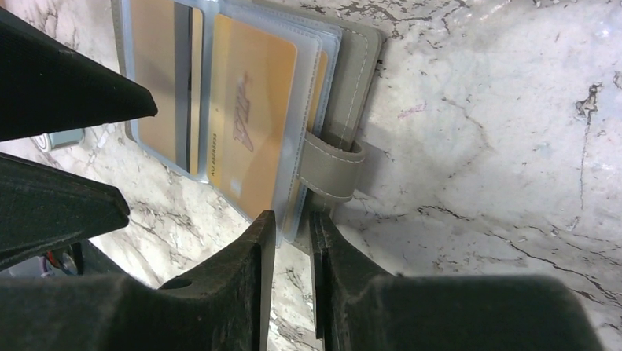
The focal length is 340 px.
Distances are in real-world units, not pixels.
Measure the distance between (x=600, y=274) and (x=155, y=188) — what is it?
24.4 cm

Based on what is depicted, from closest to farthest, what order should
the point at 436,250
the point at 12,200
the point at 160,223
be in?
the point at 12,200, the point at 436,250, the point at 160,223

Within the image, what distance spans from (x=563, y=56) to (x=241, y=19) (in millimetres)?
112

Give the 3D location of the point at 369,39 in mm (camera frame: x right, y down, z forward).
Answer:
(21, -48, 120)

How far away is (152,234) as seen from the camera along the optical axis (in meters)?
0.268

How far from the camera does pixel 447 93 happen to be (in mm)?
114

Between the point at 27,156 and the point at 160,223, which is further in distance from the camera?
the point at 27,156

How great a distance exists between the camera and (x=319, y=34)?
122 millimetres

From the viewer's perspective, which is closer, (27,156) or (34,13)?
(34,13)

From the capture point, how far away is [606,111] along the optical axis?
0.303 feet

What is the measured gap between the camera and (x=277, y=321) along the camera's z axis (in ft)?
0.692

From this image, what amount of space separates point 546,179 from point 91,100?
177mm

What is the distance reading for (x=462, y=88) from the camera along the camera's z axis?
110 millimetres

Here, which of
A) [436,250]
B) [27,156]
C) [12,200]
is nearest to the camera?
[12,200]

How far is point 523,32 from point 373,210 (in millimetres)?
81

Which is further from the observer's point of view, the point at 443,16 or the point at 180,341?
the point at 443,16

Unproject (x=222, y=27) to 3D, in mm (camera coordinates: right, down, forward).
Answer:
(-38, -64, 146)

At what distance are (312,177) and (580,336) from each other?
10.8 centimetres

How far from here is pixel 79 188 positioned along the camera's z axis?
0.096 m

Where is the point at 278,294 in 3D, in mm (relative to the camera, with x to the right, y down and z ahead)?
(-19, 71, 202)

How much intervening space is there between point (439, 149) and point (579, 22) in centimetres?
5.1

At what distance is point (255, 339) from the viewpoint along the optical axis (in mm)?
86

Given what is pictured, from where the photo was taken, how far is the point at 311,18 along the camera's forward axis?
13.1 cm
